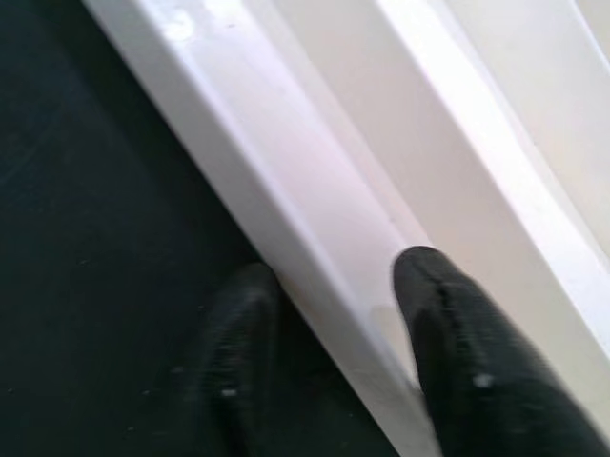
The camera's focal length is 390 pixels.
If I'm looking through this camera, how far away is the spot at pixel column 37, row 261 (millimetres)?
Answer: 95 millimetres
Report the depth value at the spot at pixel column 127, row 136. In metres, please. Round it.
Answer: 0.11 metres
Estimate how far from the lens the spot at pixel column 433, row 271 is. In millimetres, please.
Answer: 77 millimetres
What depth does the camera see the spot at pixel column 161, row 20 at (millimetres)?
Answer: 88 millimetres
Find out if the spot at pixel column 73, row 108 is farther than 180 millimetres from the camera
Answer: No
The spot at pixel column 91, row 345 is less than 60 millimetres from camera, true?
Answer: No
